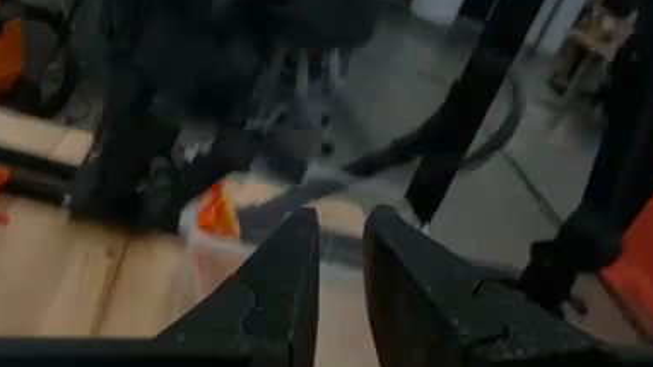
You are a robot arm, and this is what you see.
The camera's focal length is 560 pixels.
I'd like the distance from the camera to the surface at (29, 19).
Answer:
Approximately 233.1 centimetres.
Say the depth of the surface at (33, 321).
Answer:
Its depth is about 51.9 centimetres.
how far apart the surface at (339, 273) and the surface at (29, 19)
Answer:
About 222.4 centimetres apart.
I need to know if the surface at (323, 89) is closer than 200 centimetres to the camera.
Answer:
No.
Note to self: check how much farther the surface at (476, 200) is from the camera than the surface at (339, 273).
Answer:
Looks like 240.6 centimetres.
